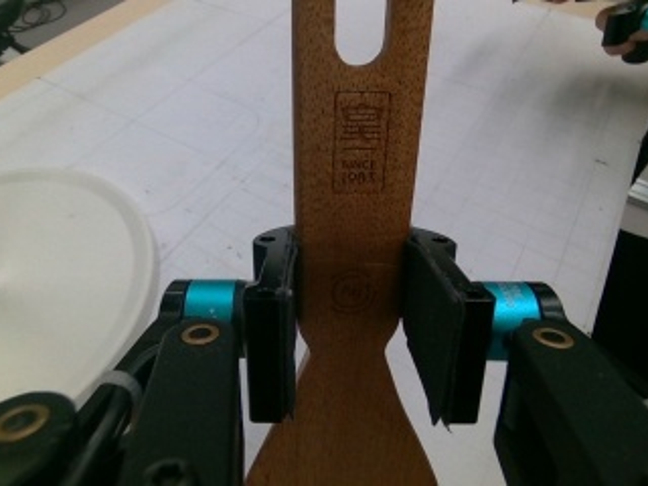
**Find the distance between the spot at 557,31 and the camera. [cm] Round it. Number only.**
48

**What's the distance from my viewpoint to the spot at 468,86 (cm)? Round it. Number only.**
41

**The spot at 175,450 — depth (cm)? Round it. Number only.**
5

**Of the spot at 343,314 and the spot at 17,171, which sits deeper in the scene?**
spot at 17,171

